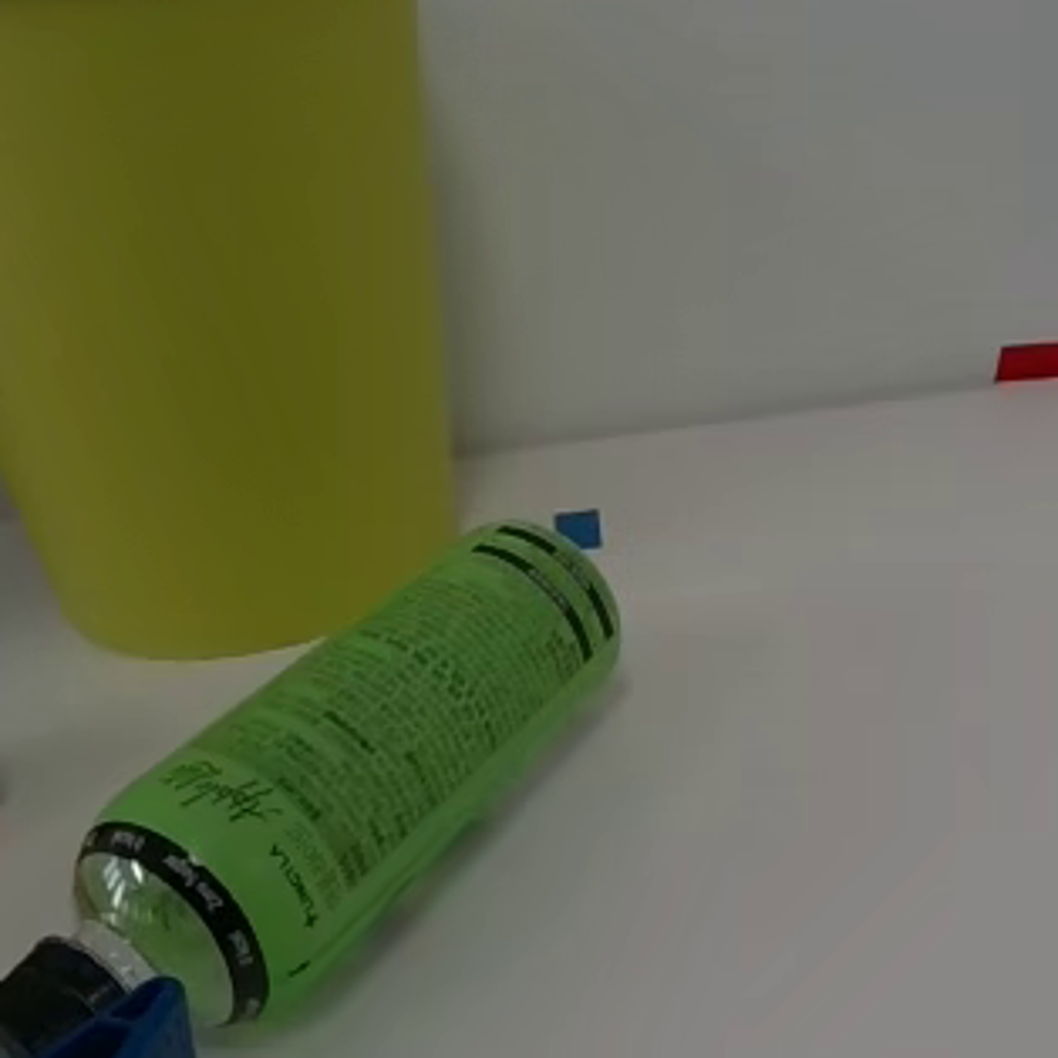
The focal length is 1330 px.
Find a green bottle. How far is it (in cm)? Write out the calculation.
Location: (352, 776)
Opposite edges: (200, 731), (384, 914)
Size in the image = sqrt((384 - 200)**2 + (914 - 731)**2) = 260 px
True size ~ 6.3 cm
Distance from the camera = focal length * true size / size in the image = 1330 * 6.3 / 260 = 32.2 cm
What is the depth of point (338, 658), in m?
0.339
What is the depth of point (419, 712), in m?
0.334
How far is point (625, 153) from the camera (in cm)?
58.8
